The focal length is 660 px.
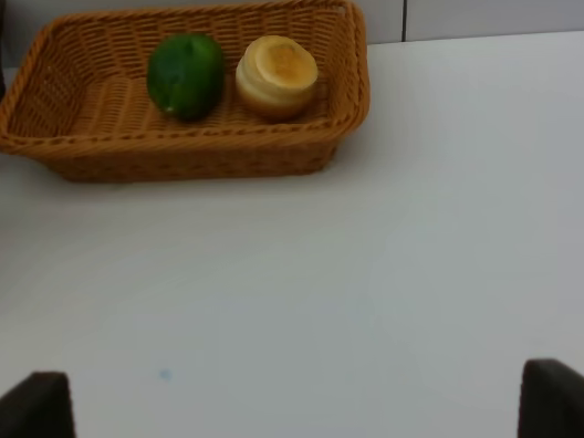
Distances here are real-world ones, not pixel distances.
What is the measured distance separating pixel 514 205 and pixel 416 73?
187 mm

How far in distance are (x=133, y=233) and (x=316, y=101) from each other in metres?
0.205

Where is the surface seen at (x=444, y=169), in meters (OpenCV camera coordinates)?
(0.122, -0.039, 0.541)

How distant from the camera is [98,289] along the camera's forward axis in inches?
19.10

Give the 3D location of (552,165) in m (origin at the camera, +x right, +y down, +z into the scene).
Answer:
(0.204, -0.042, 0.533)

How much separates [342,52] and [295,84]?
6.8 centimetres

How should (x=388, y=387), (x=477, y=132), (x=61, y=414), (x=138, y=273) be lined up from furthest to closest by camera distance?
1. (x=477, y=132)
2. (x=138, y=273)
3. (x=388, y=387)
4. (x=61, y=414)

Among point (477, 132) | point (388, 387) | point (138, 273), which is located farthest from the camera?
point (477, 132)

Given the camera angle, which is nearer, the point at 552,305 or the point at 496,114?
the point at 552,305

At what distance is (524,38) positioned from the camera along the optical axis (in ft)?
2.160

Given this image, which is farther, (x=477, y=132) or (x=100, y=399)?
(x=477, y=132)

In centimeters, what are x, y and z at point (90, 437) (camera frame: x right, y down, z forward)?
(-12.3, 13.3, 40.4)

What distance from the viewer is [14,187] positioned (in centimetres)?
57.2

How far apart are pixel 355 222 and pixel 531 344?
152 mm

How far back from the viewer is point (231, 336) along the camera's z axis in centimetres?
44.6

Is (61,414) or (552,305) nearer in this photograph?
(61,414)

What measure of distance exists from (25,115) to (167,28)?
0.158 metres

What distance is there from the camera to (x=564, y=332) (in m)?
0.427

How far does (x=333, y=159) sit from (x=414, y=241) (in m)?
0.112

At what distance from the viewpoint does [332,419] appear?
398mm

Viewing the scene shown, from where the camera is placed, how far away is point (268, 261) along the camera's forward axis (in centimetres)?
49.0

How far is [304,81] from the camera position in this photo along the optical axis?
1.817ft

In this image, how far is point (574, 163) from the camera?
1.746 ft
